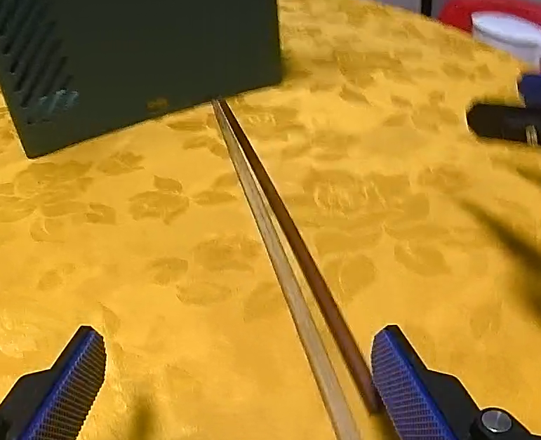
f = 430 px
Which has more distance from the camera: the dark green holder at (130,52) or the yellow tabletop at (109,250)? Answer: My answer is the dark green holder.
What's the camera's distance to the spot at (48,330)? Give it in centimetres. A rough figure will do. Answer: Roughly 17 cm from the viewpoint.
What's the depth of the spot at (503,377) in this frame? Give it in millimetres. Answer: Depth: 139 mm.
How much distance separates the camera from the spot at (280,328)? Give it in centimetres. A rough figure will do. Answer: Around 16 cm.
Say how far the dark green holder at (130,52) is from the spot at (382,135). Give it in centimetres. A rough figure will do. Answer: Just about 18 cm.
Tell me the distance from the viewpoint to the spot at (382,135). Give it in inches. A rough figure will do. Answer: Roughly 11 in.
